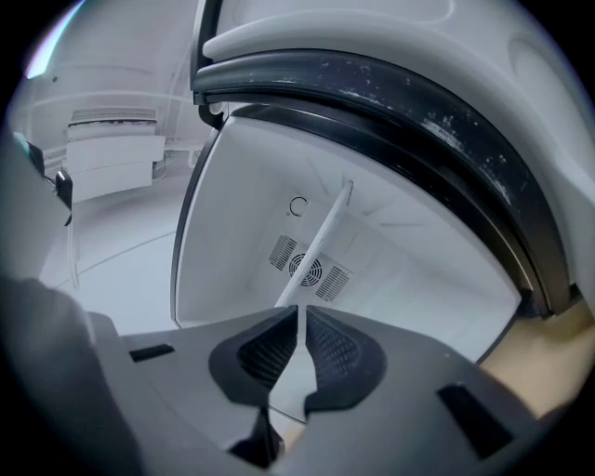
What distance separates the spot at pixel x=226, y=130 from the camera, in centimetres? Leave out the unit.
13.3

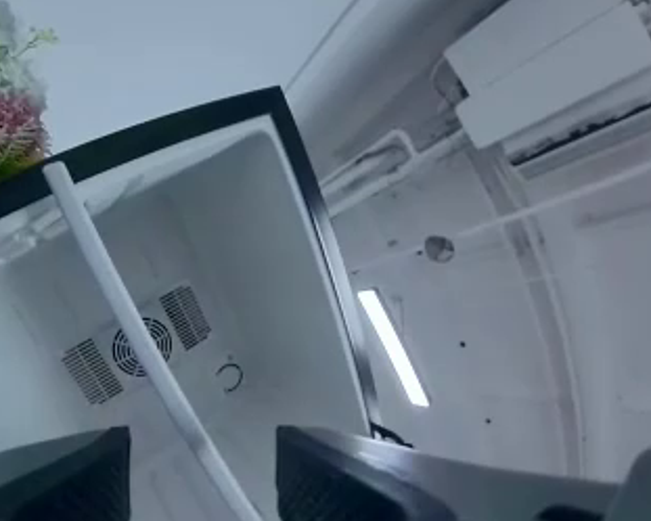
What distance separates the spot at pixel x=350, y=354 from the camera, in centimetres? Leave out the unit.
31.8

